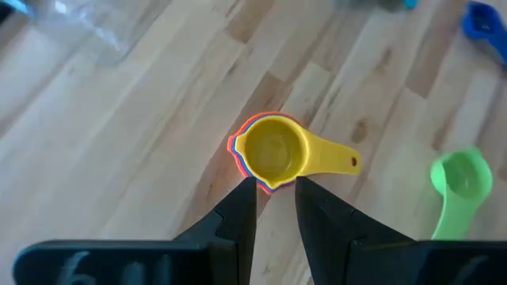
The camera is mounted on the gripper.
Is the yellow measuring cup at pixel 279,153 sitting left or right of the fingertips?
right
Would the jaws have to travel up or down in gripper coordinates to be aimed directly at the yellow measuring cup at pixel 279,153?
down
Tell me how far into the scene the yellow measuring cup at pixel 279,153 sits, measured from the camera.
about 29 centimeters
